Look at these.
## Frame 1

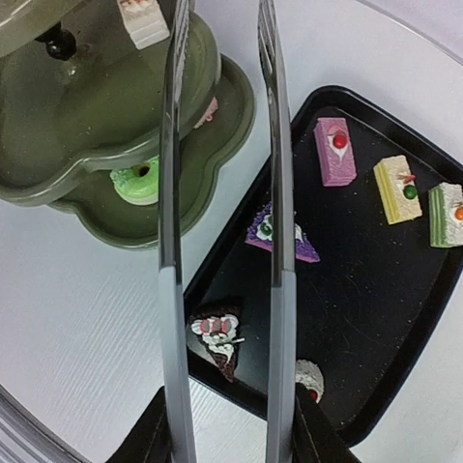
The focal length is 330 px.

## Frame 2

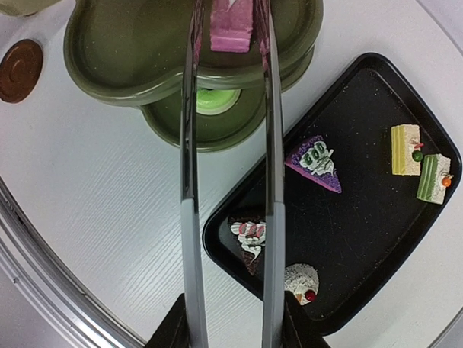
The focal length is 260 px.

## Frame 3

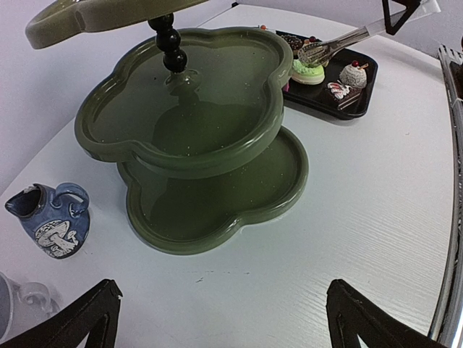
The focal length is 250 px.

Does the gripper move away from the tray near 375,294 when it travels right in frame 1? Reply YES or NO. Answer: NO
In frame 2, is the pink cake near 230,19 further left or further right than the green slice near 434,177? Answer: left
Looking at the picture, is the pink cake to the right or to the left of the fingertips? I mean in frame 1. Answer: right
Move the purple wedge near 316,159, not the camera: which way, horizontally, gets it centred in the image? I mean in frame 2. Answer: left
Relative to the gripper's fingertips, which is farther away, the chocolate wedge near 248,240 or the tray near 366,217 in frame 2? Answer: tray
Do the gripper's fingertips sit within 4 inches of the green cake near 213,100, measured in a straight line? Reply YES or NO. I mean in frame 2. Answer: NO
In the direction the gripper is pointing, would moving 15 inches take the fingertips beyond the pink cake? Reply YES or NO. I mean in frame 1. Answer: YES
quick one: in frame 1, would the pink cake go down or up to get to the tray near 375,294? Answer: down
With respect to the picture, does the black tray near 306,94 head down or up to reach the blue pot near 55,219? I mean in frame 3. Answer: down
